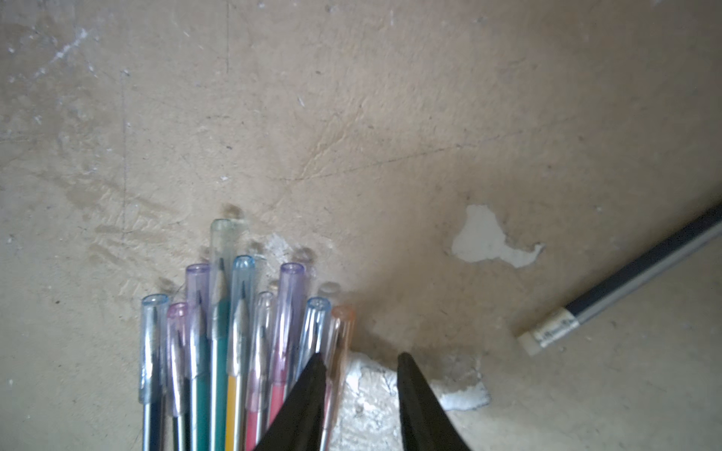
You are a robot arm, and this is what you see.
Q1. I need to know if the loose black pencil seen at (640,269) is closer than 5 centimetres to the camera. (Y/N)
A1. N

Q2. which one closer to camera, the point at (594,220) or the point at (150,185)?
A2. the point at (594,220)

Q3. depth from camera for the orange-capped pencil seen at (341,324)
I need it in cm. Round it.
A3. approx. 10 centimetres

